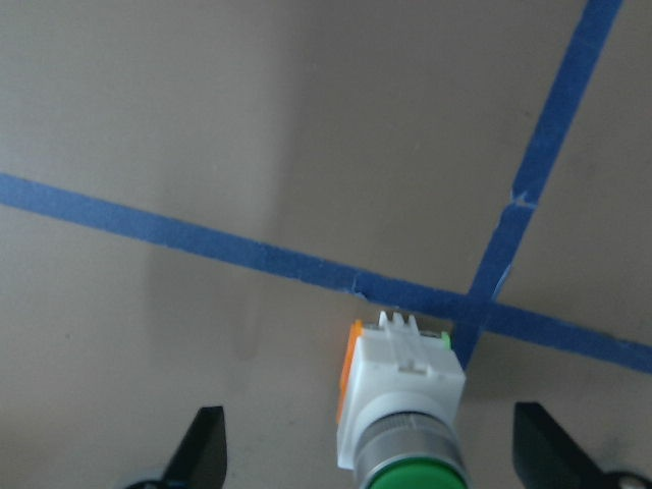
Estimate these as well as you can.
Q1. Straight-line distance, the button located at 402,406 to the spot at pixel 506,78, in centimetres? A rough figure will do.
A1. 10 centimetres

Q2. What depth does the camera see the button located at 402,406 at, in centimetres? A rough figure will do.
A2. 12 centimetres

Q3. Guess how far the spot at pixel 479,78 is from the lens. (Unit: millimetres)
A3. 136 millimetres

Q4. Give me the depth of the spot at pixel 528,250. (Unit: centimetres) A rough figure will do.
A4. 15 centimetres

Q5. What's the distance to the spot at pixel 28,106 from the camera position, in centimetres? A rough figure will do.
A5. 14 centimetres

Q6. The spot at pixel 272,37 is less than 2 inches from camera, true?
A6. No

